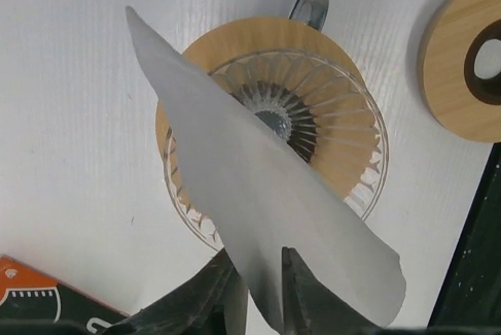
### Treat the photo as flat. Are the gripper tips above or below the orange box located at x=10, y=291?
above

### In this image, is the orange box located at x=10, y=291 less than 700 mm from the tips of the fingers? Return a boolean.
true

